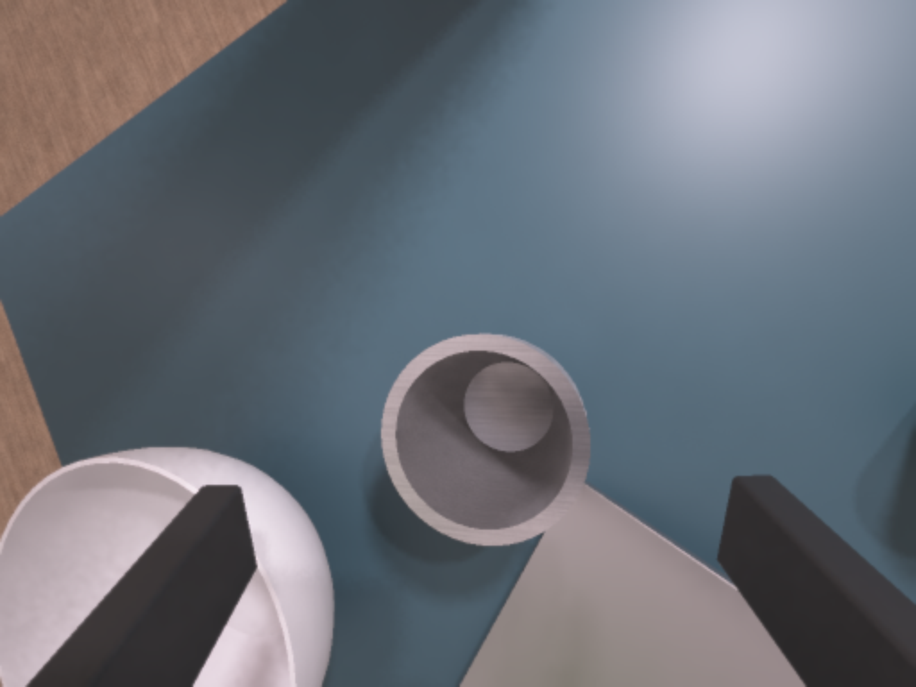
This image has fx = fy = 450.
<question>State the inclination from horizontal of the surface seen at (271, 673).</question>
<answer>50°</answer>
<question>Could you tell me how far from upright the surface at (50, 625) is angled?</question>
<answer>10°</answer>
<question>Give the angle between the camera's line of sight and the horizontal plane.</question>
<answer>75°</answer>
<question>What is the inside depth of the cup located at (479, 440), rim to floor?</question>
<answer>5.1 cm</answer>
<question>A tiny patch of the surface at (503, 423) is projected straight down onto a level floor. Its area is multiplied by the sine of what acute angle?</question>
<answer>90°</answer>
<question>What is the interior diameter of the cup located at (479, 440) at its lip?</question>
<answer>4.8 cm</answer>
